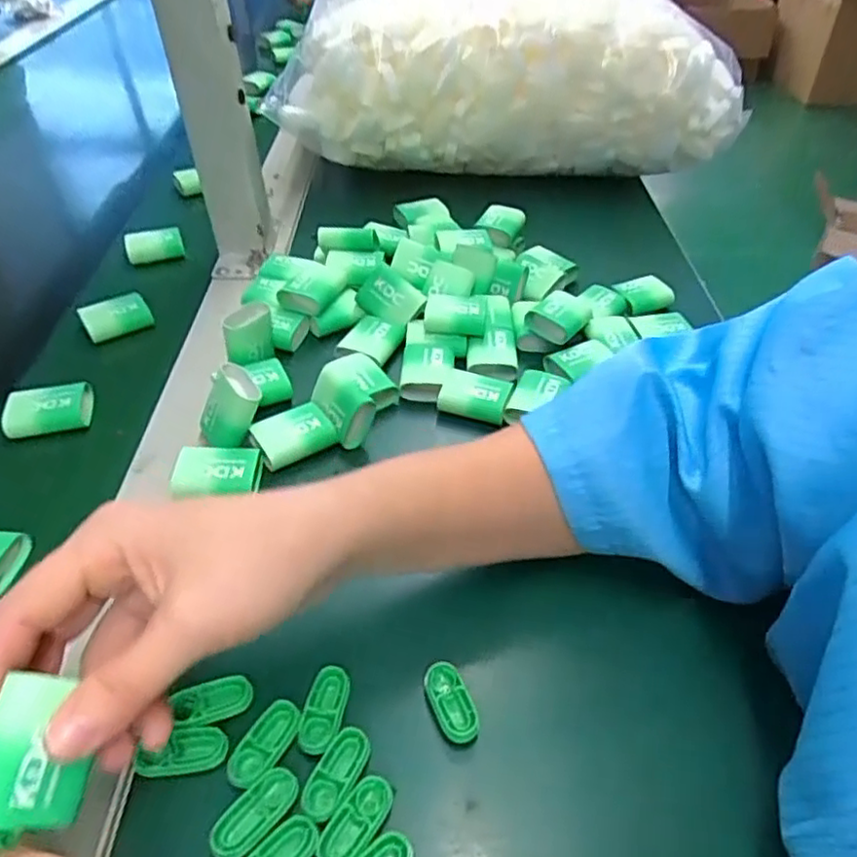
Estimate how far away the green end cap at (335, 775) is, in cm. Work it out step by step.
Endpoints: (364, 733), (305, 815)
True span ~ 3.9 cm
Apparent span = sqrt((364 - 305)**2 + (815 - 733)**2) = 101 px
Focal length ~ 660 px
Distance from the camera = focal length * true span / apparent span = 660 * 3.9 / 101 = 25.5 cm
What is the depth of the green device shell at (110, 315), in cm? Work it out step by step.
Endpoints: (83, 328), (149, 306)
True span ~ 4.9 cm
Apparent span = sqrt((149 - 83)**2 + (328 - 306)**2) = 70 px
Distance from the camera = focal length * true span / apparent span = 660 * 4.9 / 70 = 46.2 cm
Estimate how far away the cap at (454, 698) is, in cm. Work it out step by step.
Endpoints: (433, 663), (468, 745)
True span ~ 3.8 cm
Apparent span = sqrt((468 - 433)**2 + (745 - 663)**2) = 89 px
Distance from the camera = focal length * true span / apparent span = 660 * 3.8 / 89 = 28.2 cm
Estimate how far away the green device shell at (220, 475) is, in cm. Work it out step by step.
Endpoints: (171, 472), (261, 472)
True span ~ 4.8 cm
Apparent span = 261 - 171 = 90 px
Distance from the camera = focal length * true span / apparent span = 660 * 4.8 / 90 = 35.2 cm
